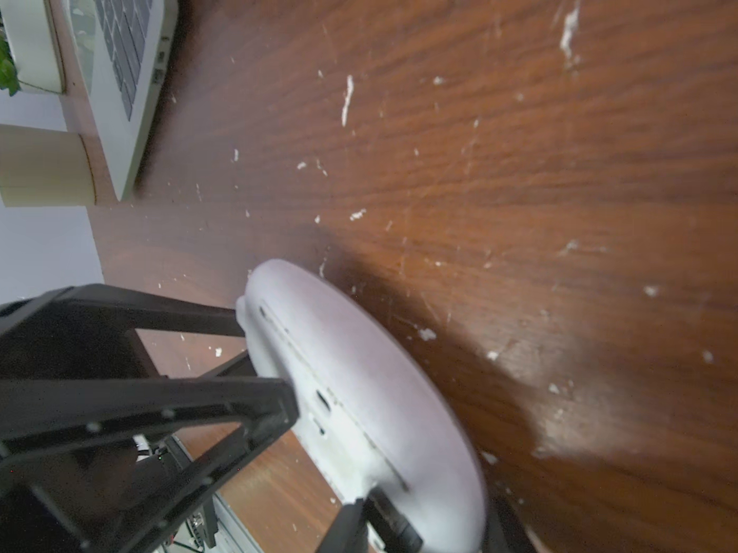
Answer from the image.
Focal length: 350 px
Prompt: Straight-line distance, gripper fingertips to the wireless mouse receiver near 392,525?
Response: 0.8 cm

